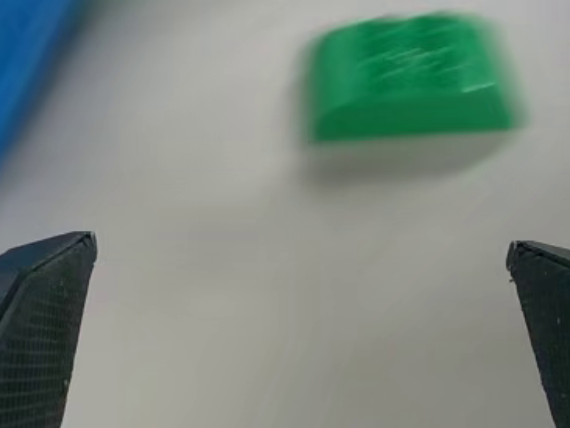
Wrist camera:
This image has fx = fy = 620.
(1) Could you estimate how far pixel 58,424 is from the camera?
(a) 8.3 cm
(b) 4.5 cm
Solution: a
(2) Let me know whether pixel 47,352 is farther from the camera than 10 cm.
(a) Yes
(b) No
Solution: b
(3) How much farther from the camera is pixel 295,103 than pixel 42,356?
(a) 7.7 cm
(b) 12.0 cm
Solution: b
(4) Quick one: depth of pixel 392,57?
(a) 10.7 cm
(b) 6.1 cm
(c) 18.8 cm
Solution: c
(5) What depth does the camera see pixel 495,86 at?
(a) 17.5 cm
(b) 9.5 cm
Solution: a
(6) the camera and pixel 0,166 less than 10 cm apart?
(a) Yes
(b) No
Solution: b
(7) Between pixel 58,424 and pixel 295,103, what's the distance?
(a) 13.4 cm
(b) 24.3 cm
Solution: a
